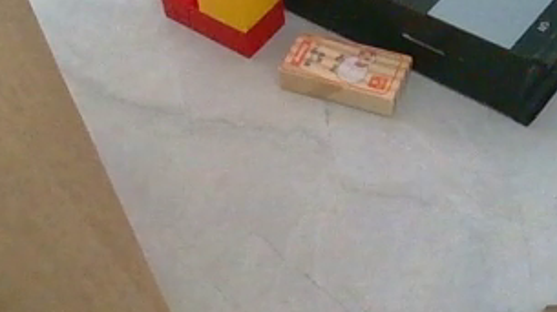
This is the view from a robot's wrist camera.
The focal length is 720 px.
**Is the small tan block at pixel column 346, row 70 on the right-hand or left-hand side of the red brick at pixel column 227, row 31 in this picture?
A: right
B: left**
A: right

**Is the small tan block at pixel column 346, row 70 less than 20 mm in width?
A: No
B: Yes**
A: No

